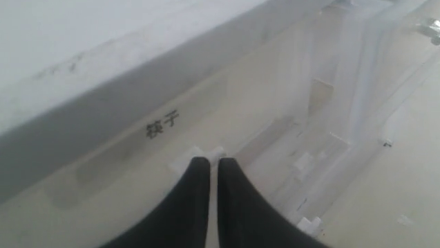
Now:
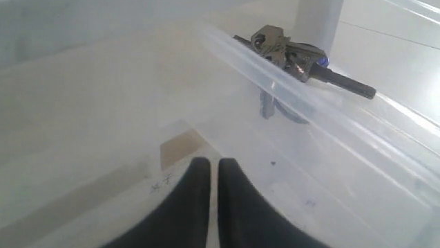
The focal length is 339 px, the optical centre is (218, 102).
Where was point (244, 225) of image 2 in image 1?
on the gripper
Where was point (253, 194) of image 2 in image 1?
on the gripper
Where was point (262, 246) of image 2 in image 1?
on the gripper
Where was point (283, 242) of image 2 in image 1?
on the gripper
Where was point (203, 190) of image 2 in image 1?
on the gripper
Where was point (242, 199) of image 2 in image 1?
on the gripper
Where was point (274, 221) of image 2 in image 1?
on the gripper
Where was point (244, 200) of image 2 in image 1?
on the gripper
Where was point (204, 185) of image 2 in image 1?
on the gripper
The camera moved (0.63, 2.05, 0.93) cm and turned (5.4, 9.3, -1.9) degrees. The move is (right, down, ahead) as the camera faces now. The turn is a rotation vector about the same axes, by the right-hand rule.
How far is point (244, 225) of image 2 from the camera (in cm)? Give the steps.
Same point in image 1: it moves with the camera, so can't triangulate
Depth by eye ≈ 7.1 cm
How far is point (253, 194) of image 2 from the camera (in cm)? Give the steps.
Same point in image 1: it moves with the camera, so can't triangulate
Depth by eye ≈ 8.7 cm
